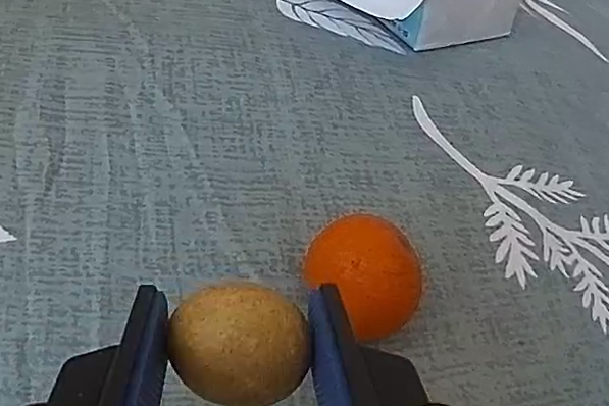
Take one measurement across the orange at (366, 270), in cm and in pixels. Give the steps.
True span ≈ 3.7 cm
Opposite edges: (324, 227), (410, 316)
Apparent span = √((410 - 324)² + (316 - 227)²) = 124 px
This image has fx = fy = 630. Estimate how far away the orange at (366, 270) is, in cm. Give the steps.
Distance = focal length · true span / apparent span = 630 · 3.7 / 124 = 18.8 cm
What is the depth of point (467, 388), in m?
0.182
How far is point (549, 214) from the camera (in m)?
0.251
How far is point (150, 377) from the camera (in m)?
0.099
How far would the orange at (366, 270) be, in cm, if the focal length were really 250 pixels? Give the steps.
Distance = focal length · true span / apparent span = 250 · 3.7 / 124 = 7.5 cm
